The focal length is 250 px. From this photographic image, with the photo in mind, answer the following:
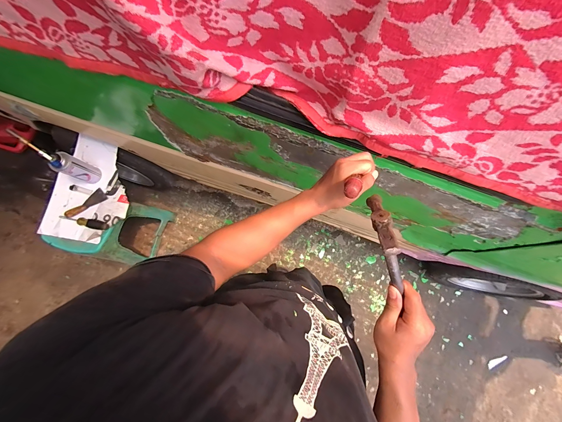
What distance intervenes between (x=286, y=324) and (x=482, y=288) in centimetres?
151.3

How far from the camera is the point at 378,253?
1450mm

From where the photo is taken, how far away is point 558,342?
1.396m

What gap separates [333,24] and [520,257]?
1541mm

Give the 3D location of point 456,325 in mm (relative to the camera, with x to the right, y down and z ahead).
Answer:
(977, 639, 1404)

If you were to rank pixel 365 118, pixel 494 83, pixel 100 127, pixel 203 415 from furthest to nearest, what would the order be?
pixel 100 127
pixel 365 118
pixel 494 83
pixel 203 415

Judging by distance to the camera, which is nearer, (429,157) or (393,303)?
(393,303)

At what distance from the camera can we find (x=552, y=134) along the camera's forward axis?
37.6cm

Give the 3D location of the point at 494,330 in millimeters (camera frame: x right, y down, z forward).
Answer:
(1209, 677, 1426)

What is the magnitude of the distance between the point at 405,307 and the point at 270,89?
0.444 meters

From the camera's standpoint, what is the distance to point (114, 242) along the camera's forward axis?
3.158 feet

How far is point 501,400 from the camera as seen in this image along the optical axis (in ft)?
4.371

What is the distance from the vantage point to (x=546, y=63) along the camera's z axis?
0.986 feet

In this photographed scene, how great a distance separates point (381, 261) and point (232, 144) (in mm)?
1166

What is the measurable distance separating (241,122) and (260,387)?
48.0 cm

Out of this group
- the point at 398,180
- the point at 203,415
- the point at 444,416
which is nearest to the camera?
the point at 203,415

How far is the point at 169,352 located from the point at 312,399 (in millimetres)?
149

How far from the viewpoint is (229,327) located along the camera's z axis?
261 mm

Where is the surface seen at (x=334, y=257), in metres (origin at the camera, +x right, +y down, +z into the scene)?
(0.305, 0.261, 1.424)

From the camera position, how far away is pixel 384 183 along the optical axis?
0.612 m

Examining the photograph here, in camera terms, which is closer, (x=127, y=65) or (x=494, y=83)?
(x=494, y=83)

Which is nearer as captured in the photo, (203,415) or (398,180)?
(203,415)

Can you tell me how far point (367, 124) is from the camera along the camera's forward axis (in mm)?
453
